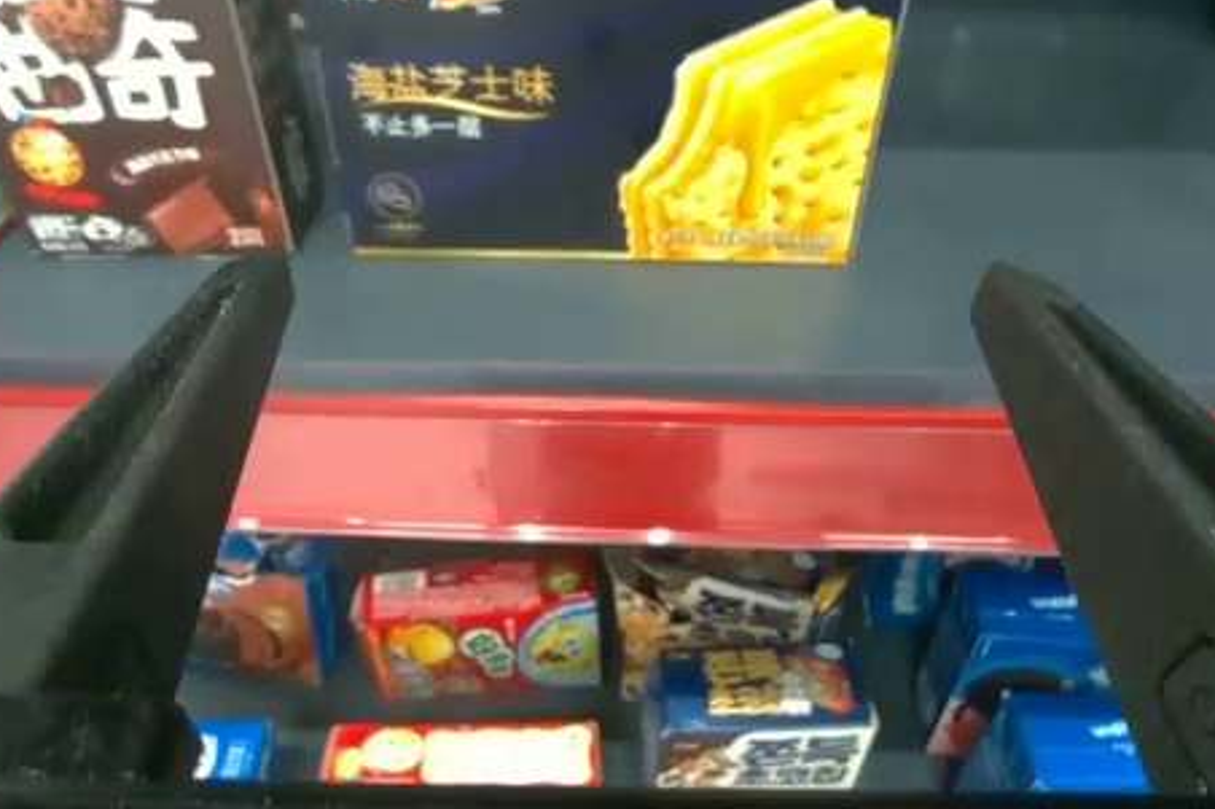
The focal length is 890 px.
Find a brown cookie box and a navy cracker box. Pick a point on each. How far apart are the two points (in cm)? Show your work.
Brown cookie box: pixel (65, 41), depth: about 23.8 cm
Navy cracker box: pixel (627, 98), depth: about 24.7 cm
Gap across the image: about 15.4 cm
Depth gap = 24.7 - 23.8 = 0.9 cm
Distance = sqrt(gap across the image^2 + depth gap^2) = sqrt(15.4^2 + 0.9^2) = 15.4 cm
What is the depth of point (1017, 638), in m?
0.486
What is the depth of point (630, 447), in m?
0.235
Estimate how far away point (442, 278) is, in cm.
27.3
